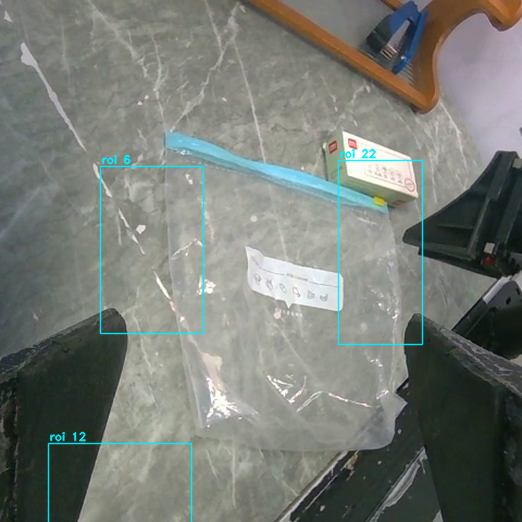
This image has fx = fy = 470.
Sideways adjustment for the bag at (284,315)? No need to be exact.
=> Roughly 7 mm right.
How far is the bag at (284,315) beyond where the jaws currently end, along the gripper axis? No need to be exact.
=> Roughly 156 mm.
